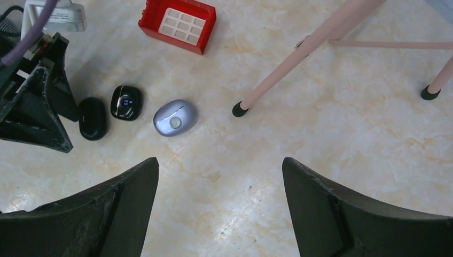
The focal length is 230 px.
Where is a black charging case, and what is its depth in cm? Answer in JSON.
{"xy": [92, 107], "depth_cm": 34.7}
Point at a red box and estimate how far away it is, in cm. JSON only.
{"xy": [205, 10], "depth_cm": 34.4}
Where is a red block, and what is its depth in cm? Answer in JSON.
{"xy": [180, 29], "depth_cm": 36.6}
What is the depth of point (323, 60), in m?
0.36
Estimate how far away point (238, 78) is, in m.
0.36
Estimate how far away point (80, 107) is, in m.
0.35
